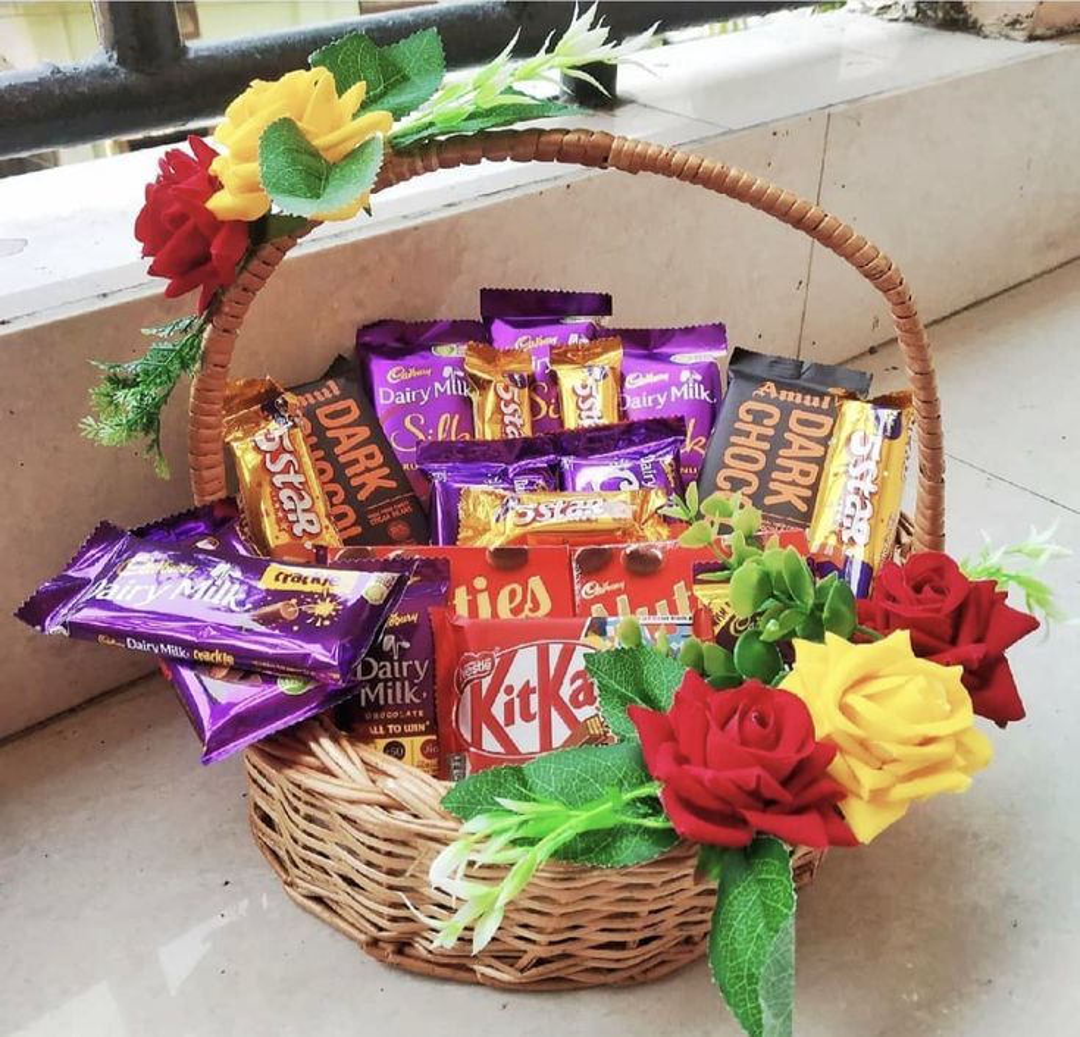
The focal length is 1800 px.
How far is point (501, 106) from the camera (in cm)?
80.3
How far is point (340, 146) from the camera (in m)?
0.76
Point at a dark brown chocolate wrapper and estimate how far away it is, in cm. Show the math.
Position in the image: (357, 463)
Opposite edges: (321, 378), (394, 542)
Apparent size = sqrt((394 - 321)^2 + (542 - 378)^2) = 180 px
Physical size: about 9.2 cm
Depth = focal length * physical size / apparent size = 1800 * 9.2 / 180 = 92.0 cm
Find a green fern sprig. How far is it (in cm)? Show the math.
Position in the image: (144, 388)
Opposite edges: (105, 445), (194, 315)
Apparent size = sqrt((194 - 105)^2 + (445 - 315)^2) = 158 px
Physical size: about 7.3 cm
Depth = focal length * physical size / apparent size = 1800 * 7.3 / 158 = 83.2 cm
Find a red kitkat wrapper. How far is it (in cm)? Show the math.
Position in the image: (512, 691)
Opposite edges: (438, 707), (587, 673)
Apparent size = sqrt((587 - 438)^2 + (707 - 673)^2) = 153 px
Physical size: about 6.8 cm
Depth = focal length * physical size / apparent size = 1800 * 6.8 / 153 = 80.0 cm
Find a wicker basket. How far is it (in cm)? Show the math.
Position in the image: (390, 805)
Opposite edges: (413, 970), (666, 153)
Apparent size = sqrt((666 - 413)^2 + (970 - 153)^2) = 855 px
Physical size: about 36.5 cm
Depth = focal length * physical size / apparent size = 1800 * 36.5 / 855 = 76.8 cm
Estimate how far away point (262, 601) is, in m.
0.80
